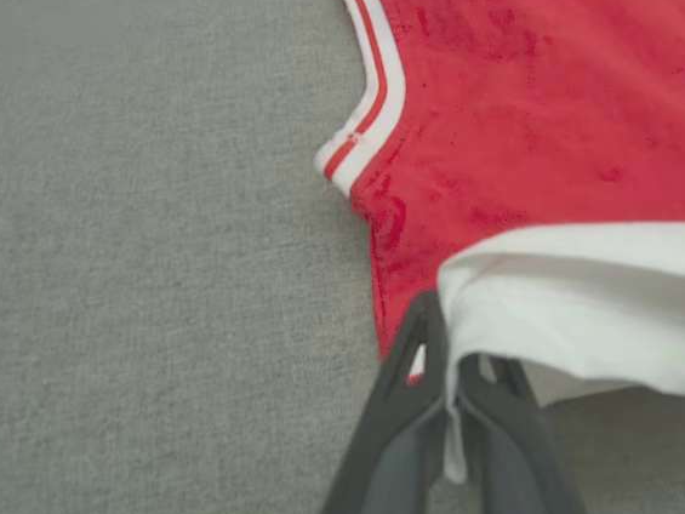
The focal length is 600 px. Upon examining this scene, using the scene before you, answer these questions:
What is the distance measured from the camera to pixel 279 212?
0.696 feet

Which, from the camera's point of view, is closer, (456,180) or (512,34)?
(456,180)

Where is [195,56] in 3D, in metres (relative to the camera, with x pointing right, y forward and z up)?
(-0.065, 0.277, 0.091)

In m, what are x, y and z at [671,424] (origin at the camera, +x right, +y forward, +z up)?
(0.092, 0.154, -0.047)

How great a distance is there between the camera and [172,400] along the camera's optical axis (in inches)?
6.97

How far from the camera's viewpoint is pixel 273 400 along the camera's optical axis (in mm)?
173

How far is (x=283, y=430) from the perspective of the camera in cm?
16.8

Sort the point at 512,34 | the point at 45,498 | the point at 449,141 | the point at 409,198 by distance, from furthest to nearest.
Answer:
the point at 512,34, the point at 449,141, the point at 409,198, the point at 45,498

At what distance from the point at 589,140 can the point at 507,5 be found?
0.268 feet

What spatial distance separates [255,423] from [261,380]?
0.01 m

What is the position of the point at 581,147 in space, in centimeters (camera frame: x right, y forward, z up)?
(8.8, 20.9, 4.1)

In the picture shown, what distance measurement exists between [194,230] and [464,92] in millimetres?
118

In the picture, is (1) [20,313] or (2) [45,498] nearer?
(2) [45,498]

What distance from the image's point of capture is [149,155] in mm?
239

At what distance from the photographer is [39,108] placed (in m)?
0.27

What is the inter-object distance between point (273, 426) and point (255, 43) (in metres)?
0.18

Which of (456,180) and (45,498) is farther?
(456,180)

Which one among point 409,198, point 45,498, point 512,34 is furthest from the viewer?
point 512,34

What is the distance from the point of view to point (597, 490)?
0.486 feet

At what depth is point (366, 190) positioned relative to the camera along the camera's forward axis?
200mm

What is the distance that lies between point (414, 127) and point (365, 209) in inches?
1.86

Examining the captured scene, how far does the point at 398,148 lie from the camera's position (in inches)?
8.49

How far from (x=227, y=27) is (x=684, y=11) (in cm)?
21.6
